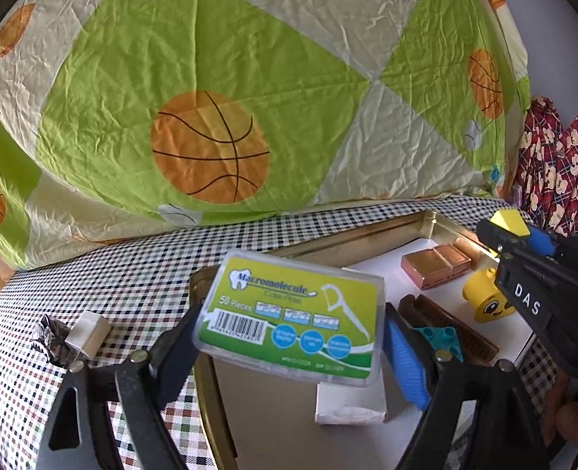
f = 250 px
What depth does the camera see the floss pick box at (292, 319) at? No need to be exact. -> Roughly 4 inches from the viewpoint.
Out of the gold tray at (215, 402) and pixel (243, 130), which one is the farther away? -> Pixel (243, 130), by depth.
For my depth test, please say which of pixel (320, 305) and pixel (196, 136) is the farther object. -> The farther one is pixel (196, 136).
